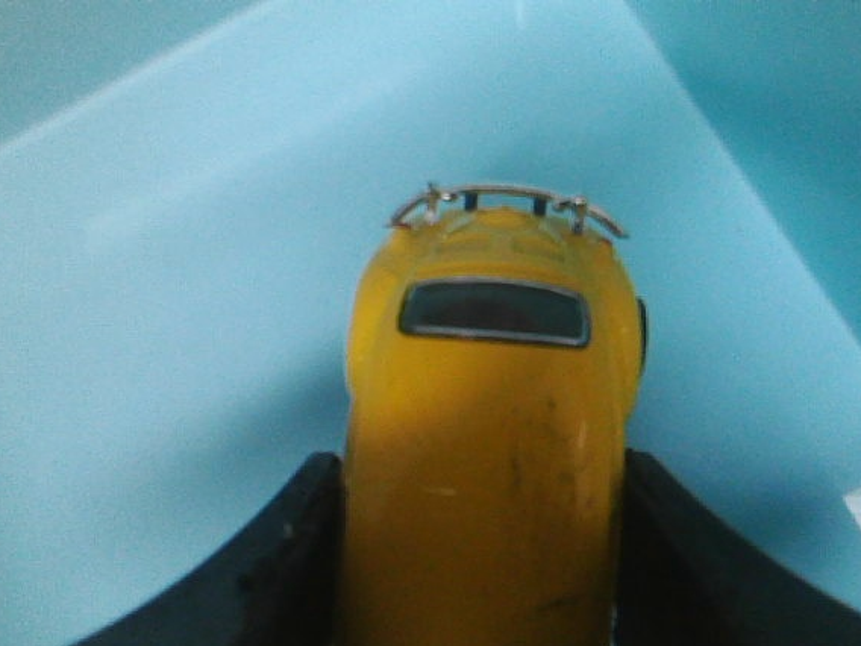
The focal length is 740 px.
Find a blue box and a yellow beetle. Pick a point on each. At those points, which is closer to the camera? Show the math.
Blue box: at (175, 304), depth ≈ 18.1 cm
Yellow beetle: at (484, 472), depth ≈ 9.1 cm
Depths: 9.1 < 18.1
Closer: yellow beetle
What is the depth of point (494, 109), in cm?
18.0
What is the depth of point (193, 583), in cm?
7.6
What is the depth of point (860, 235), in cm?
15.1
